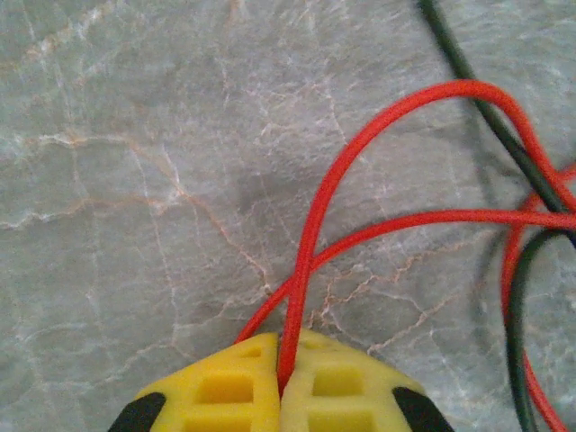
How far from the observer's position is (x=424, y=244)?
0.098 metres

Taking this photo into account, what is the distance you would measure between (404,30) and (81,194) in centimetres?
10.0

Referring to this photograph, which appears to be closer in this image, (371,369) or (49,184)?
(371,369)

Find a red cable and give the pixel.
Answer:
(315, 225)

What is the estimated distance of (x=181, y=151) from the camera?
0.319 ft

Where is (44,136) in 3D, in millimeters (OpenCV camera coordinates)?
(-66, -22, 97)

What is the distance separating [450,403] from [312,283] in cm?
5.3

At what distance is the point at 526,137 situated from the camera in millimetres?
90

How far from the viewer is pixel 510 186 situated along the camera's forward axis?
0.318ft

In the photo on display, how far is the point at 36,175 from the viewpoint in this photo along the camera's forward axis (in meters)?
0.098

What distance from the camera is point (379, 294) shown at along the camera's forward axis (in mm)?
99

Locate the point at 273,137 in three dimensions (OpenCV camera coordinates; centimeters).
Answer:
(-0.3, -2.2, 9.7)

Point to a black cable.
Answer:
(456, 60)

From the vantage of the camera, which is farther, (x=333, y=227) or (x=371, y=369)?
(x=333, y=227)

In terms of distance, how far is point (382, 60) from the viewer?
0.095 meters

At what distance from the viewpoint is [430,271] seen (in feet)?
0.324

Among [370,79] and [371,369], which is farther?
[370,79]
